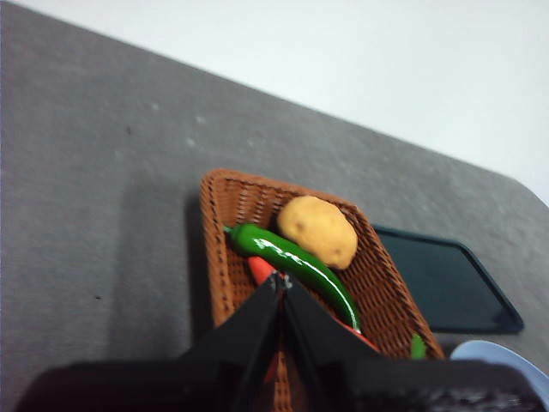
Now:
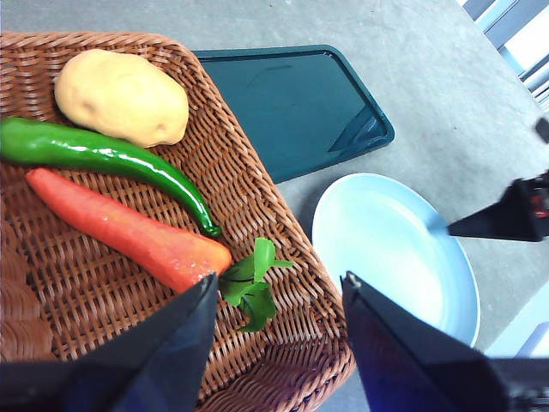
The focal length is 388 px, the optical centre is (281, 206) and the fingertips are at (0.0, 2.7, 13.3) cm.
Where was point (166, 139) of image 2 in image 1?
[338, 263]
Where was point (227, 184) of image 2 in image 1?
[380, 306]
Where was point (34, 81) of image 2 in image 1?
[264, 208]
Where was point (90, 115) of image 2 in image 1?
[298, 232]
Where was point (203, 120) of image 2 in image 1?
[365, 257]
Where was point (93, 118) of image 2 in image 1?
[299, 234]
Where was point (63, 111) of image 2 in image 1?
[281, 226]
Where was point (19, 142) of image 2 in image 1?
[248, 237]
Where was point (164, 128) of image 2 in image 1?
[339, 253]
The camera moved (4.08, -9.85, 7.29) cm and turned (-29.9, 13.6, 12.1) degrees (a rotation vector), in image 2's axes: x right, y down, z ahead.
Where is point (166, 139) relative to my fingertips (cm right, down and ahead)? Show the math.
Same point in image 1: (338, 263)
Lens distortion: small
Corrected for the turn = (338, 263) rotated by (29.9, -13.6, -12.1) degrees = (233, 50)
Disparity in y = 50 - 139 = -89 px
Pixels from centre = 50 - 206 = -156 px
Depth = (focal length * move down - pixels from centre * move ahead) / disparity = (388 * (-9.85) - (-156) * 7.29) / (-89) = (-3821.8 - (-1137.24)) / (-89) = -2684.56 / (-89) = 30.2 cm
Right of the camera = (x - centre x) * depth / focal length = (166 - 281) * 30.2 / 388 = -9.0 cm
Down from the camera = (y - centre y) * depth / focal length = (139 - 206) * 30.2 / 388 = -5.2 cm
Offset = (right, down, depth) - fingertips = (-9.0, -5.2, 30.2) - (0.0, 2.7, 13.3) = (-9.0, -7.9, 16.9) cm
Between the fingers? no
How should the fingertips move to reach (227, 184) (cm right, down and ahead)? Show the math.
Same point in image 1: (380, 306)
Lens distortion: small
Corrected for the turn = (380, 306) rotated by (29.9, -13.6, -12.1) degrees = (282, 86)
Disparity in y = 86 - 184 = -98 px
Pixels from centre = 86 - 206 = -120 px
Depth = (focal length * move down - pixels from centre * move ahead) / disparity = (388 * (-9.85) - (-120) * 7.29) / (-98) = (-3821.8 - (-874.8)) / (-98) = -2947 / (-98) = 30.1 cm
Right of the camera = (x - centre x) * depth / focal length = (227 - 281) * 30.1 / 388 = -4.2 cm
Down from the camera = (y - centre y) * depth / focal length = (184 - 206) * 30.1 / 388 = -1.7 cm
Offset = (right, down, depth) - fingertips = (-4.2, -1.7, 30.1) - (0.0, 2.7, 13.3) = (-4.2, -4.4, 16.8) cm
Between the fingers? no
